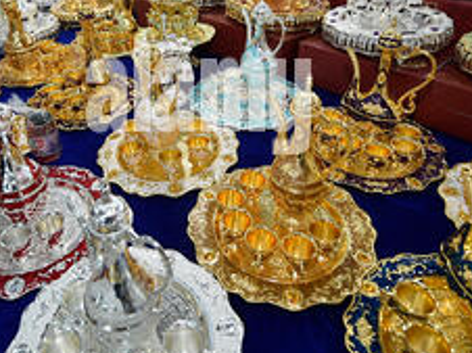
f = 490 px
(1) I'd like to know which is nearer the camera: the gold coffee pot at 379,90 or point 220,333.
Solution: Point 220,333
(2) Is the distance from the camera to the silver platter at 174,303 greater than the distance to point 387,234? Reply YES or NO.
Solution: NO
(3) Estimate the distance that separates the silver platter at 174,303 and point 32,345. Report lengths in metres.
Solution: 0.215 metres
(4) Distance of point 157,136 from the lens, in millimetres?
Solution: 1096 millimetres
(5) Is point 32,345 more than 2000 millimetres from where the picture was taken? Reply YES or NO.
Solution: NO
